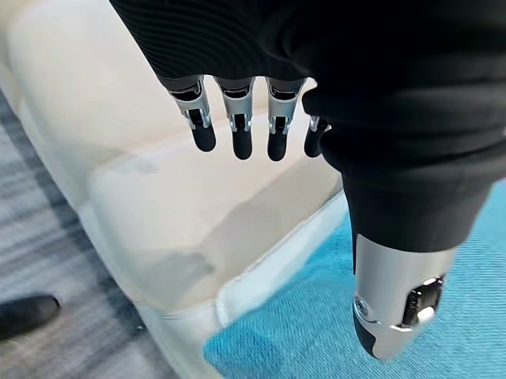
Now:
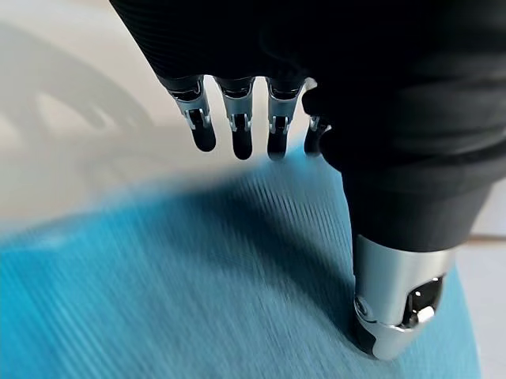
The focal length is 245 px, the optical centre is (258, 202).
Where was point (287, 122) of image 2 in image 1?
on the gripper
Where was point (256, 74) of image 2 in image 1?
on the gripper
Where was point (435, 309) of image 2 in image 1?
on the gripper
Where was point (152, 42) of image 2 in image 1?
on the gripper
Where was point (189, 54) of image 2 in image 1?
on the gripper
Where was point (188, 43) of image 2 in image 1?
on the gripper
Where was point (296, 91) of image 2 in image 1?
on the gripper
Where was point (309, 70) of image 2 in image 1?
on the gripper
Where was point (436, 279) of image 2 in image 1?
on the gripper
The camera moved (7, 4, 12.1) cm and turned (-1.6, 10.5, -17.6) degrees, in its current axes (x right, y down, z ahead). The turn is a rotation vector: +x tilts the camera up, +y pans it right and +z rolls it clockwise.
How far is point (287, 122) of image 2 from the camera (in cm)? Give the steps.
Match in image 1: it moves with the camera, so can't triangulate
Estimated depth: about 15.7 cm
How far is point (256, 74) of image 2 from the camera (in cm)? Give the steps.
Match in image 1: it moves with the camera, so can't triangulate
Estimated depth: about 9.0 cm
